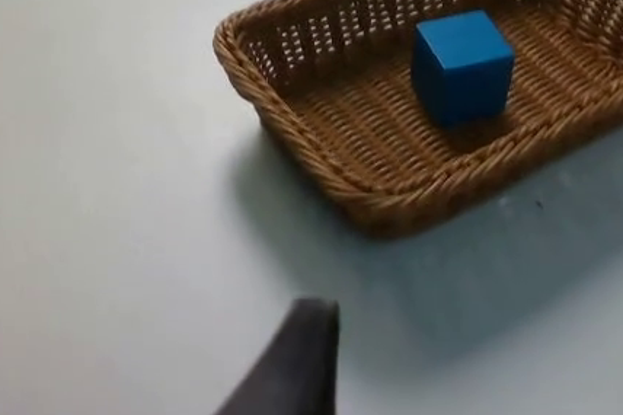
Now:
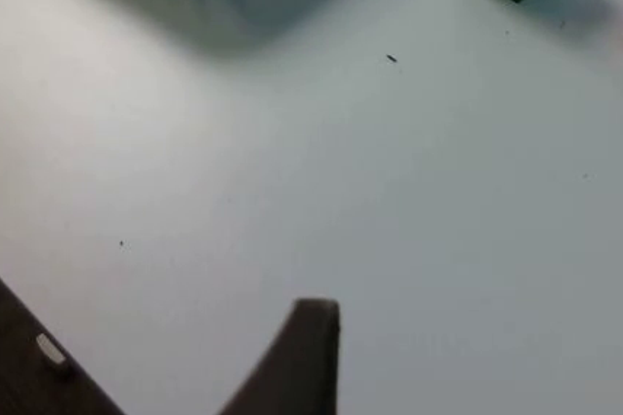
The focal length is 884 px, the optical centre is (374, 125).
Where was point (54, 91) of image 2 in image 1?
[177, 373]
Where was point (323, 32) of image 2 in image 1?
[497, 378]
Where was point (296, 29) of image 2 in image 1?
[465, 363]
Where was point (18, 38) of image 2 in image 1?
[158, 285]
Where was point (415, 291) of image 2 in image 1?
out of view
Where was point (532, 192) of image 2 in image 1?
out of view
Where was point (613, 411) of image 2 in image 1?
out of view
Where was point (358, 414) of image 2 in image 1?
out of view
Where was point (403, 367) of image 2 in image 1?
out of view
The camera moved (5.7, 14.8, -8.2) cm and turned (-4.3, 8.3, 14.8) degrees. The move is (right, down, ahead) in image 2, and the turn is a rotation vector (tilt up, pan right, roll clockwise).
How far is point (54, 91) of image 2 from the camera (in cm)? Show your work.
Same point in image 1: (177, 373)
Lens distortion: small
Without the rotation = (177, 373) rotated by (4.3, -8.3, -14.8) degrees = (108, 371)
Shift in y = 371 - 91 = 280 px
Pixels from centre = 371 - 125 = 246 px
Depth = (focal length * move down - pixels from centre * move ahead) / shift = (884 * 14.8 - 246 * (-8.2)) / 280 = (13083.2 - (-2017.2)) / 280 = 15100.4 / 280 = 53.9 cm
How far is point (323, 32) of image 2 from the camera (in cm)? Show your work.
Same point in image 1: (497, 378)
Lens distortion: small
Without the rotation = (497, 378) rotated by (4.3, -8.3, -14.8) degrees = (419, 283)
Shift in y = 283 - 32 = 251 px
Pixels from centre = 283 - 125 = 158 px
Depth = (focal length * move down - pixels from centre * move ahead) / shift = (884 * 14.8 - 158 * (-8.2)) / 251 = (13083.2 - (-1295.6)) / 251 = 14378.8 / 251 = 57.3 cm
